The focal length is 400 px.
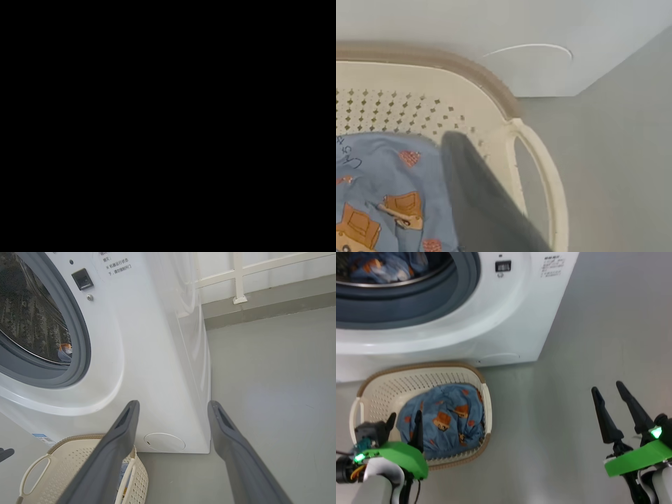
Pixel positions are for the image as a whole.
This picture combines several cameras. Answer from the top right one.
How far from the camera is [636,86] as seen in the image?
52.1cm

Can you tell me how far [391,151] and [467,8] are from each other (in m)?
0.16

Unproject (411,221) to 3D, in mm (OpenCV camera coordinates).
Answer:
(-74, 79, 327)

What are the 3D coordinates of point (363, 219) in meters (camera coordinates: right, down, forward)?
(-0.105, 0.074, 0.300)

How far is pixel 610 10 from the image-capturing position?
303 mm

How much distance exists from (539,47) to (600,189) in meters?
0.18

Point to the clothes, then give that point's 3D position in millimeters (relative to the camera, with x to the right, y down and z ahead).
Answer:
(357, 230), at (-109, 82, 295)

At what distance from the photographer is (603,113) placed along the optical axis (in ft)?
1.60

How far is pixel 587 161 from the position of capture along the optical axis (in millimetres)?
460

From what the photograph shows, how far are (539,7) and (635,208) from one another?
260mm

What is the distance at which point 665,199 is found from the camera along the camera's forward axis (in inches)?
18.74

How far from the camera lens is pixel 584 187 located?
1.466ft

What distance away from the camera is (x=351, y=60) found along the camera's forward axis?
26.6cm

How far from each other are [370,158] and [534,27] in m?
0.18

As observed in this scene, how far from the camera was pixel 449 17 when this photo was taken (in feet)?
0.88
